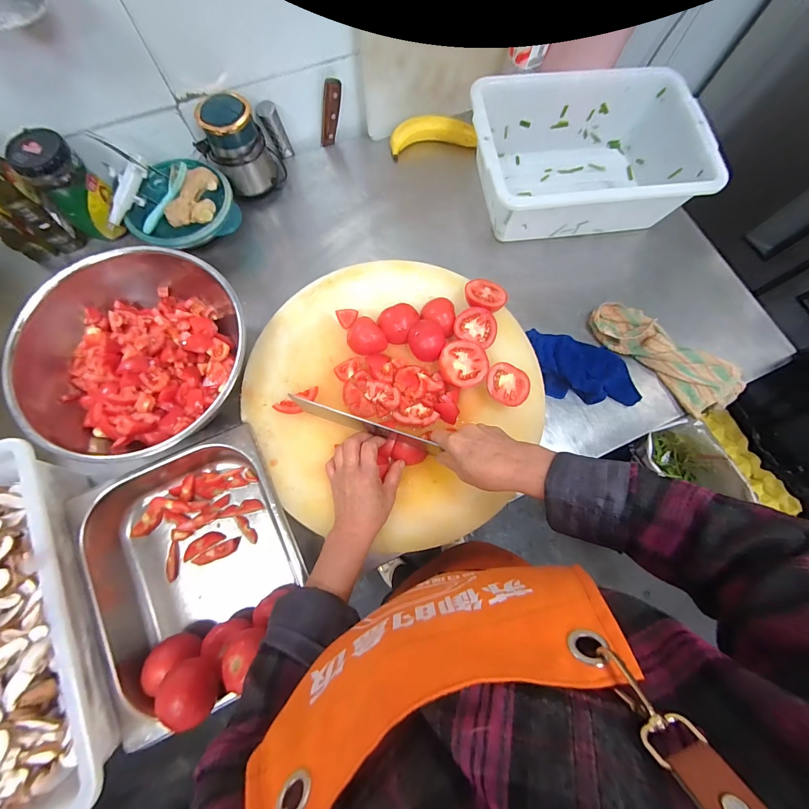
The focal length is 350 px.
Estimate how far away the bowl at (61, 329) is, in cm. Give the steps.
Edge pixels: (2, 355), (244, 355)
Physical size ≈ 36.0 cm
Apparent size = 244 - 2 = 242 px
Depth = focal length × physical size / apparent size = 350 × 36.0 / 242 = 52.1 cm
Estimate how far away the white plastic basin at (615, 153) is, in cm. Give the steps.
Edge pixels: (476, 163), (718, 142)
Physical size ≈ 45.9 cm
Apparent size = √((718 - 476)² + (163 - 142)²) = 243 px
Depth = focal length × physical size / apparent size = 350 × 45.9 / 243 = 66.1 cm
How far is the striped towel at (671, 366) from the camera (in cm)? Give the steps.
Edge pixels: (588, 316), (733, 401)
Physical size ≈ 28.6 cm
Apparent size = √((733 - 588)² + (401 - 316)²) = 168 px
Depth = focal length × physical size / apparent size = 350 × 28.6 / 168 = 59.6 cm
